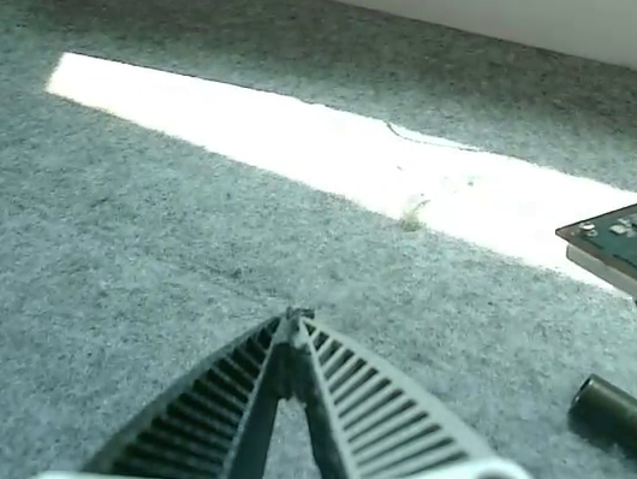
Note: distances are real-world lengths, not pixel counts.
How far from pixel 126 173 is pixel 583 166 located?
0.866ft

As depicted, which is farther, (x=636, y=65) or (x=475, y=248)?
(x=636, y=65)

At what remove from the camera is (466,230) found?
0.924ft

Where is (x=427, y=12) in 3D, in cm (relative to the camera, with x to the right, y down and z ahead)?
(8.7, -18.1, 43.4)

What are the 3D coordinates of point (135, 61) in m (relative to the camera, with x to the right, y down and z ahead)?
(-0.127, -0.123, 0.378)

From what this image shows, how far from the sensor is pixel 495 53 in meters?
0.406

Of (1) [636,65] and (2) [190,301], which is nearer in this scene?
(2) [190,301]

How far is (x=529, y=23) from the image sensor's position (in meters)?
0.410

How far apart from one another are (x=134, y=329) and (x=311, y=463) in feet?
0.314

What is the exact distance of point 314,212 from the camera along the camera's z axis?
11.26 inches

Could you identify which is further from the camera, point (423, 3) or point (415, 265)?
point (423, 3)

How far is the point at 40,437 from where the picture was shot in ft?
0.665

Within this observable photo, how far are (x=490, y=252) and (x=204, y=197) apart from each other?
5.98 inches

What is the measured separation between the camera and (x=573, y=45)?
1.336 feet

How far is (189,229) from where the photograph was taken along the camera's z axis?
27.5cm

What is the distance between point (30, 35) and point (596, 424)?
429 millimetres

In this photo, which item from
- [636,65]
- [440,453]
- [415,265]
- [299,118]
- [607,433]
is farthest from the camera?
[636,65]

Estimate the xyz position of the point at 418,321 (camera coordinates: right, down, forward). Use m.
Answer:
(0.045, 0.037, 0.242)

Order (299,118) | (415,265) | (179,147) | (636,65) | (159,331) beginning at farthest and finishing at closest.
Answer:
1. (636,65)
2. (299,118)
3. (179,147)
4. (415,265)
5. (159,331)

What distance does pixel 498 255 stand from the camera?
0.887 feet

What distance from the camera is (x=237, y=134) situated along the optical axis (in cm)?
32.8

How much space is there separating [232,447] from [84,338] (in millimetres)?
166

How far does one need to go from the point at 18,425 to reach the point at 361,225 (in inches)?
6.80
